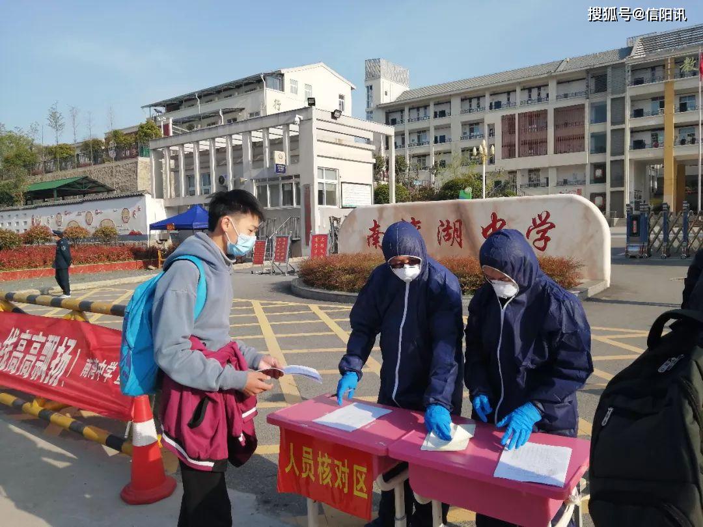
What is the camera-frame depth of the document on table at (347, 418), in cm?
242.2
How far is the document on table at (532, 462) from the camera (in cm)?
187.1
